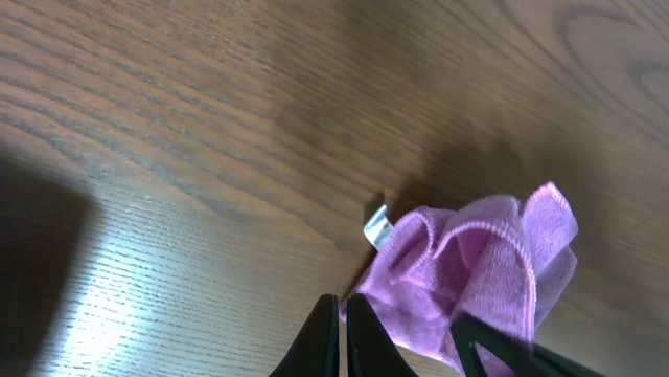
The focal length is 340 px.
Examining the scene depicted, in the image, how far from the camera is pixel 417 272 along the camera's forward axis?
22.1 centimetres

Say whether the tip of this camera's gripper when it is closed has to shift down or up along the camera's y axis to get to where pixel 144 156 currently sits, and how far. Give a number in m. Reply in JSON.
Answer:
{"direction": "up", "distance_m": 0.054}

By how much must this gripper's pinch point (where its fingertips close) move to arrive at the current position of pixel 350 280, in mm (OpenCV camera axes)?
(11, 33, 156)

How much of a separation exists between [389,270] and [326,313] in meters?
0.153

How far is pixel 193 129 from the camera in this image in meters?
0.211

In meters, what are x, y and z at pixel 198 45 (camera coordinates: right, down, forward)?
(-0.086, -0.089, 0.208)

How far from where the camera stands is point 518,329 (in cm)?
17.2

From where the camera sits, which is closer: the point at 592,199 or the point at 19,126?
the point at 19,126

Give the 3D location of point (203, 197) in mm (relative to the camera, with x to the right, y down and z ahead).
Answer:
(-85, 5, 216)

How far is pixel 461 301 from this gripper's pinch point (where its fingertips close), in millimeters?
129

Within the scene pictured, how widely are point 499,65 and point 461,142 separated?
0.239ft

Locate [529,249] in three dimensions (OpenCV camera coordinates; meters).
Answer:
(0.100, 0.032, 0.176)

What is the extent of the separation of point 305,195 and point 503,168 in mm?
172

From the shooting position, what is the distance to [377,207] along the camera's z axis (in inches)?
10.01

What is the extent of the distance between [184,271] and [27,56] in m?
0.147

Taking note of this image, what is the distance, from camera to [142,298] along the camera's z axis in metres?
0.210

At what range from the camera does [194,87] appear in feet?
0.688

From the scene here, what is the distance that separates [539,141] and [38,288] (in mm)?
378

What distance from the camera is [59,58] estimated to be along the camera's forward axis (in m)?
0.187

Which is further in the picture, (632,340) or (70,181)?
(632,340)

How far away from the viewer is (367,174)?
0.818ft

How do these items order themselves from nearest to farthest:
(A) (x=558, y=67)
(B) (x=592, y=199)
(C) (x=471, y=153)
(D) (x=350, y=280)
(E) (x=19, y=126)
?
(E) (x=19, y=126)
(D) (x=350, y=280)
(C) (x=471, y=153)
(A) (x=558, y=67)
(B) (x=592, y=199)

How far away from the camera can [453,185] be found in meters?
0.273

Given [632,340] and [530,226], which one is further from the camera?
[632,340]

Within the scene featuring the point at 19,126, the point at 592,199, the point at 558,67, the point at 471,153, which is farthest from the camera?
the point at 592,199

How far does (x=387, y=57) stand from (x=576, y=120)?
196 mm

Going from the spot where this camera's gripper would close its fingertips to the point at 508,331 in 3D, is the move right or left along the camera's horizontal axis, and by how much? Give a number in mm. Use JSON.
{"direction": "right", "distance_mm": 90}
